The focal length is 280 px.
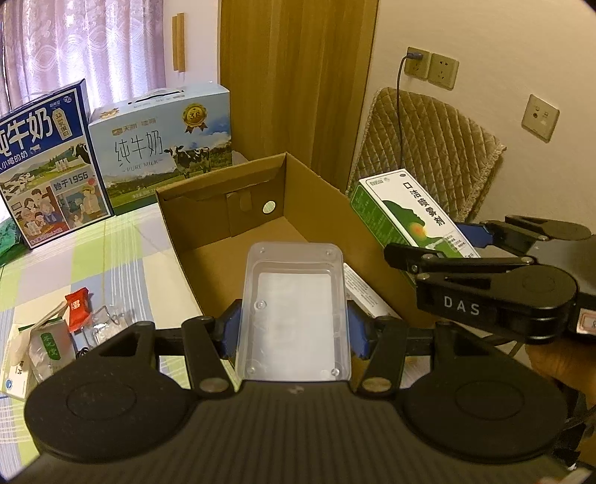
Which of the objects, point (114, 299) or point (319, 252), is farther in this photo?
point (114, 299)

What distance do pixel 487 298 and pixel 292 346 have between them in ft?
0.300

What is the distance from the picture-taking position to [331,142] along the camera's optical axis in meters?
0.897

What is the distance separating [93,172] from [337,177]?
32.62 inches

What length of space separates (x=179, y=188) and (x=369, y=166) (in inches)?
25.47

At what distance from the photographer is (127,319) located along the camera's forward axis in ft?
1.077

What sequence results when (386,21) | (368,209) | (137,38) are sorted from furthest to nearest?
(137,38) → (386,21) → (368,209)

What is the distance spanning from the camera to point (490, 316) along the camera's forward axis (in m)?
0.097

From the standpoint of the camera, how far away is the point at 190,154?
497 millimetres

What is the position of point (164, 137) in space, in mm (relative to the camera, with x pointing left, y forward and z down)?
(241, 447, -185)

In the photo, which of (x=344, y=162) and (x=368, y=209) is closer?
(x=368, y=209)

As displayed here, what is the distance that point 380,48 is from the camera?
2.300 feet

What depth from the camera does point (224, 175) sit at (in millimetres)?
379

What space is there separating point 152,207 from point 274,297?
47.0 cm

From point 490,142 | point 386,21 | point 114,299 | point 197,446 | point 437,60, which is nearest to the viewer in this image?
point 197,446

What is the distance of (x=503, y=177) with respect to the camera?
1.821ft

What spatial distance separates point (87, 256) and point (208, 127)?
33.1 centimetres

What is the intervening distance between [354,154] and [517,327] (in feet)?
3.180

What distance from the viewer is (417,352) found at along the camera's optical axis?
0.085 meters

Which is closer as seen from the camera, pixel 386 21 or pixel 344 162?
pixel 386 21

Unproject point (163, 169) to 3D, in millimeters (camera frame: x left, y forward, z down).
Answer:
(255, 483, -134)

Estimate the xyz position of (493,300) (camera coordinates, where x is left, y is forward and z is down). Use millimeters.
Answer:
(-84, 95, 26)

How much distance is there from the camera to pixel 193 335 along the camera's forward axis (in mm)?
86
